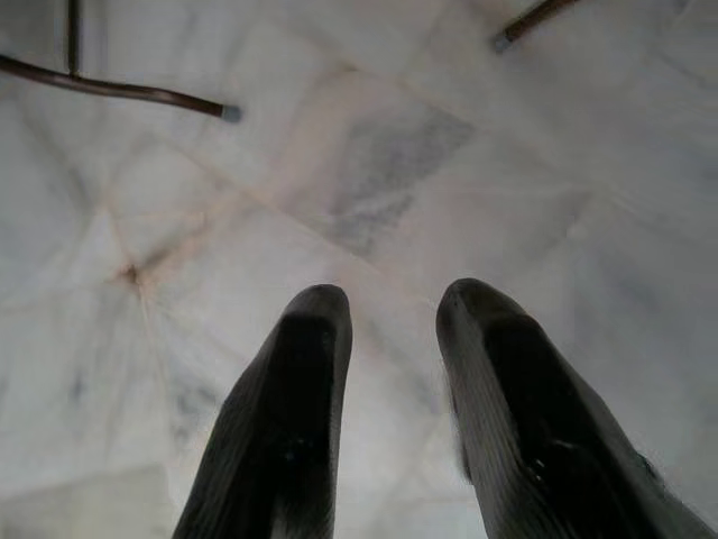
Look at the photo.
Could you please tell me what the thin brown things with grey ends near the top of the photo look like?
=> They look like thin brown metal legs, perhaps of a piece of furniture, with grey caps on their ends.
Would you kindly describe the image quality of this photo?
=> The photo is rather soft and slightly blurry, with muted, dim lighting.
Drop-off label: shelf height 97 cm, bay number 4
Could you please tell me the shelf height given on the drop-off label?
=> 97 cm
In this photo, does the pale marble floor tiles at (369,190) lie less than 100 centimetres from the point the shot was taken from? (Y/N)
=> Y
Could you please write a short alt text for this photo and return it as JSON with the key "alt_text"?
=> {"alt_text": "Two dark gripper fingers pointing over a pale, veined marble-look floor, with brown rod-like legs with grey tips near the top edge."}
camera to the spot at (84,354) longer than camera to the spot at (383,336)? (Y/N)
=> Y
